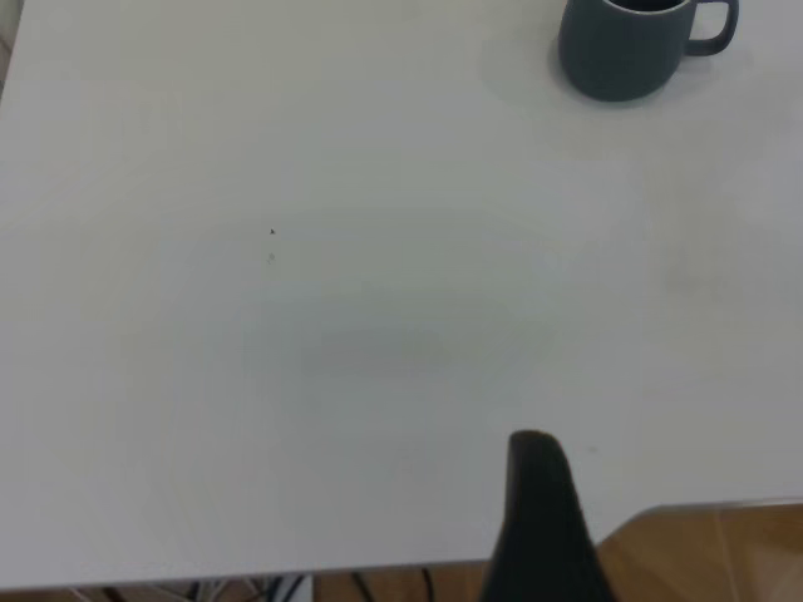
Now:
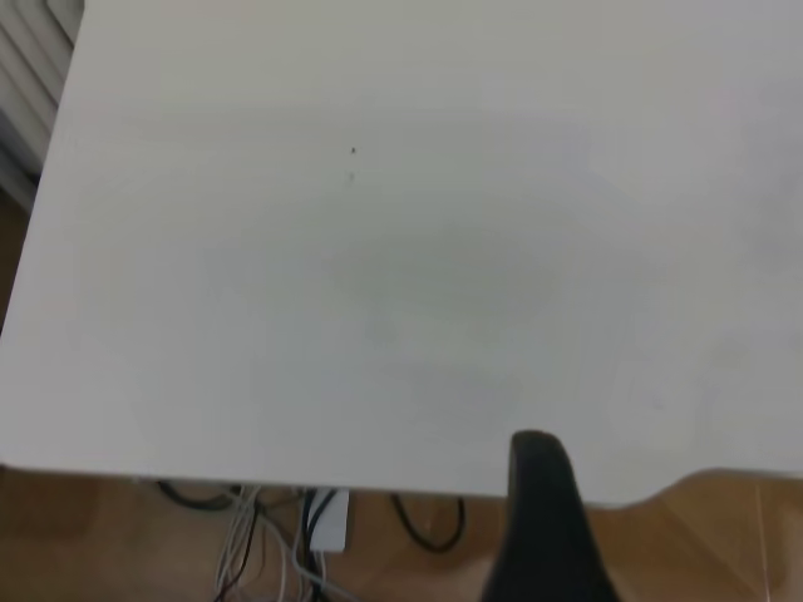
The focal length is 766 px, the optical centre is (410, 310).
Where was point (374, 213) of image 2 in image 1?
[299, 288]
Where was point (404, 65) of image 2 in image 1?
[316, 143]
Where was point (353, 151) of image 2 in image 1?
[271, 232]
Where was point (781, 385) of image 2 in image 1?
[712, 416]
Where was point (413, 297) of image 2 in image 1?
[345, 367]
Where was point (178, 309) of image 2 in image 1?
[103, 404]
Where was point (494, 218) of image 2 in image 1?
[418, 281]
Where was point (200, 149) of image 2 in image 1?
[117, 242]
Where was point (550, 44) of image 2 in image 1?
[454, 113]
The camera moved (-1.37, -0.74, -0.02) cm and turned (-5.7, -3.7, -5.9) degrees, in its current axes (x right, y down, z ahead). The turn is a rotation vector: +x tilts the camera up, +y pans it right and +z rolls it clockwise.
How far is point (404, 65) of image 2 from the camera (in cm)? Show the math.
Same point in image 1: (316, 143)
Lens distortion: small
Corrected for the turn = (316, 143) rotated by (5.7, 3.7, 5.9) degrees = (386, 56)
Parallax in x = 386 - 404 = -18 px
Pixels from centre = 386 - 410 = -24 px
Depth = (focal length * move right - pixels from centre * move ahead) / parallax = (766 * (-1.37) - (-24) * (-0.02)) / (-18) = (-1049.42 - 0.48) / (-18) = -1049.9 / (-18) = 58.3 cm
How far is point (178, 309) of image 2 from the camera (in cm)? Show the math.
Same point in image 1: (103, 404)
Lens distortion: small
Corrected for the turn = (103, 404) rotated by (5.7, 3.7, 5.9) degrees = (157, 298)
Parallax in x = 157 - 178 = -21 px
Pixels from centre = 157 - 410 = -253 px
Depth = (focal length * move right - pixels from centre * move ahead) / parallax = (766 * (-1.37) - (-253) * (-0.02)) / (-21) = (-1049.42 - 5.06) / (-21) = -1054.48 / (-21) = 50.2 cm
